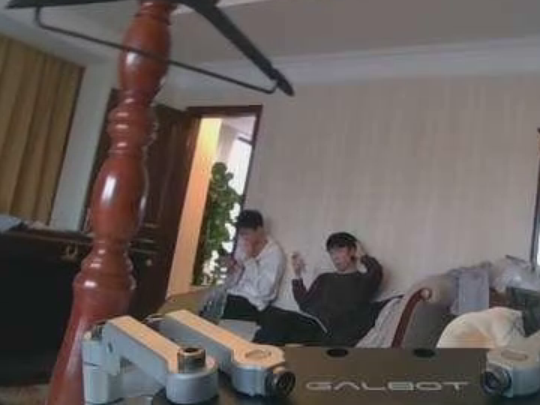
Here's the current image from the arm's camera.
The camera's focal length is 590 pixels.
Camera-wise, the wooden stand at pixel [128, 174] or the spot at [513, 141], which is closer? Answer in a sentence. The wooden stand at pixel [128, 174] is nearer the lens.
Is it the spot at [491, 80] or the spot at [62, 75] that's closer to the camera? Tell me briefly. The spot at [491, 80], I think.
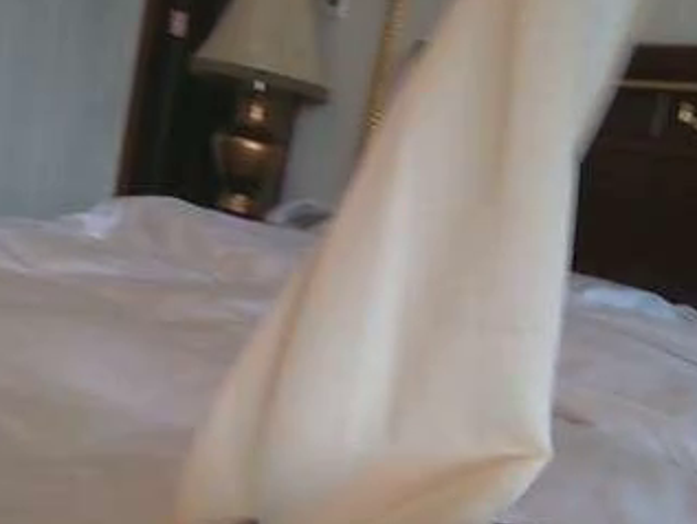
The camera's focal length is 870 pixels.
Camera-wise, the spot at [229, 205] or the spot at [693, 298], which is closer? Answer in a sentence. The spot at [693, 298] is nearer the lens.
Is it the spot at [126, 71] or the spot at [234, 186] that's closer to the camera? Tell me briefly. The spot at [234, 186], I think.
